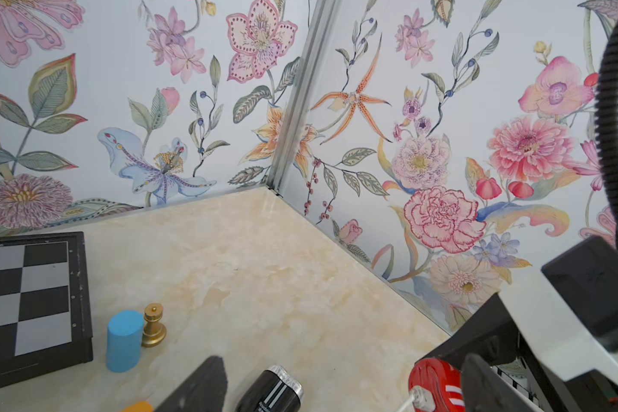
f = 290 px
Q: From this vantage point, how far off is the blue cylinder, in centimetres? A rough figure will do. Number only.
A: 29
Q: How far apart are the fingertips and the chessboard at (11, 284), in centimetres? A rough figure will do. Number only.
A: 40
Q: In image terms, is the blue cylinder left of the end effector? (yes/no)
A: Yes.
